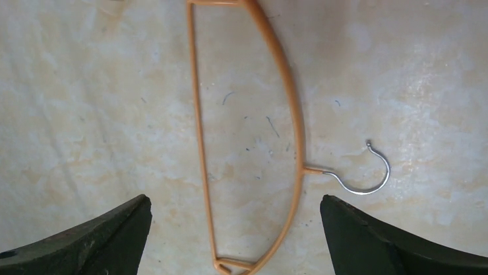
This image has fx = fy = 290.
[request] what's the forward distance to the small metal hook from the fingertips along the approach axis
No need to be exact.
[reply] 8 cm
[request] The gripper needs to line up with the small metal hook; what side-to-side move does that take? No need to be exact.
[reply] right 12 cm
